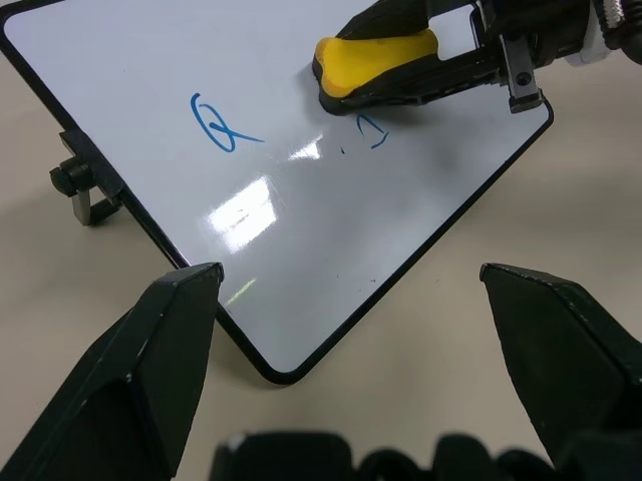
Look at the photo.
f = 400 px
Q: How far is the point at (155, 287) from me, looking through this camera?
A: Roughly 7.7 cm from the viewpoint.
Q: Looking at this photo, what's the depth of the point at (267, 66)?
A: It's 20.4 cm away.
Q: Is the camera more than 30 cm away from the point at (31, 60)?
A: no
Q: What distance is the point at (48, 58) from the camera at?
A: That's 16.2 cm.
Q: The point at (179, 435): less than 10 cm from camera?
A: yes
